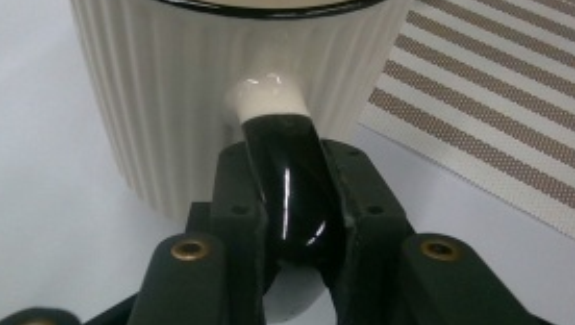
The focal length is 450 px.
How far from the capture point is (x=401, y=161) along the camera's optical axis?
0.695 feet

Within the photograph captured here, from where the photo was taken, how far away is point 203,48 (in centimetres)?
7.5

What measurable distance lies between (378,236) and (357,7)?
0.122 ft

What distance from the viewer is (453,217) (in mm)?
200

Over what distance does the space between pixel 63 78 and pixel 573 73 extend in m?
0.269

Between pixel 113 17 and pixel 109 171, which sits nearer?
pixel 113 17

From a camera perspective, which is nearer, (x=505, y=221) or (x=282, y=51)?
(x=282, y=51)

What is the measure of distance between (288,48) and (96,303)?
13.1 centimetres

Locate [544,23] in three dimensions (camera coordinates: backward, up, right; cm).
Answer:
(-27.8, 8.2, 15.1)

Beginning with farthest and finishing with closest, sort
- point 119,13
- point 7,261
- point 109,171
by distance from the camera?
point 109,171, point 7,261, point 119,13

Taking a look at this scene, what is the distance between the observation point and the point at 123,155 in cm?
12.9

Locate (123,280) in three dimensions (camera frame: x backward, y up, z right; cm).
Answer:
(-16.7, -4.4, -6.2)

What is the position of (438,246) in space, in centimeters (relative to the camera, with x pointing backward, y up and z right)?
(-7.5, -1.3, 2.4)

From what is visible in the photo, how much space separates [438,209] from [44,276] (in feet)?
0.530

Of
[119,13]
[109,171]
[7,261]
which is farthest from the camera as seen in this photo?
[109,171]

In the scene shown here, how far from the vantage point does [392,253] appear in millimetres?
76

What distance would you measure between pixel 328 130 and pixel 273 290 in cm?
4.1

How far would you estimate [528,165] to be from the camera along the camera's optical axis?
219 millimetres

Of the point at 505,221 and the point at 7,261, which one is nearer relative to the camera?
the point at 7,261

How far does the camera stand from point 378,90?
233 mm

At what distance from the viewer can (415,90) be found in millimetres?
236

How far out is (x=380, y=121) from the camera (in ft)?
0.729

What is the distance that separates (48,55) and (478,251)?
0.221 meters
